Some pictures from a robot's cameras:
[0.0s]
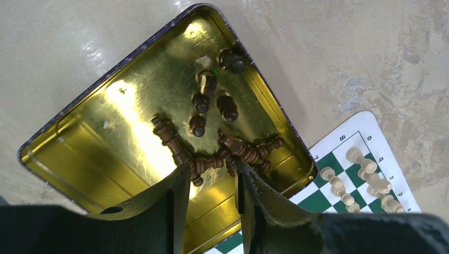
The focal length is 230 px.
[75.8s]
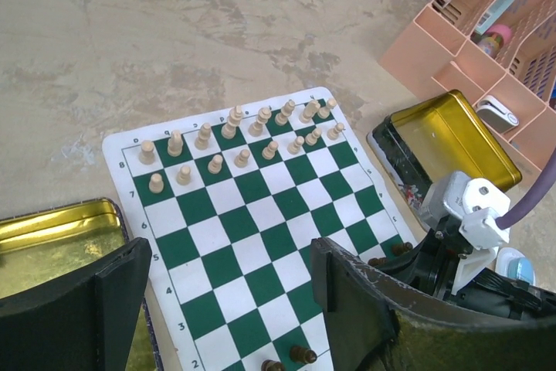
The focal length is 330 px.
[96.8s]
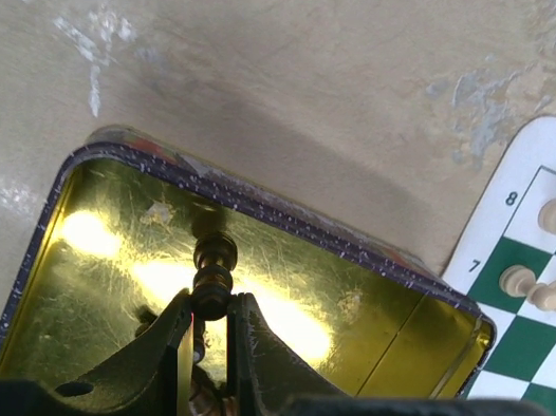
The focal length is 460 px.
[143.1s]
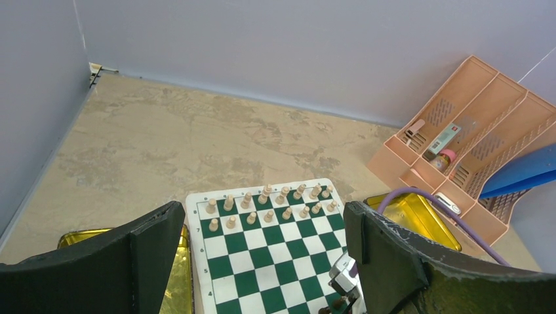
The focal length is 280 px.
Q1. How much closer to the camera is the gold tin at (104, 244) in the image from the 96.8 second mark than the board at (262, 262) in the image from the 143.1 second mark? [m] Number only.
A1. 0.311

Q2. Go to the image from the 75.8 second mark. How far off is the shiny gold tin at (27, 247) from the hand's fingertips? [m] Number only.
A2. 0.265

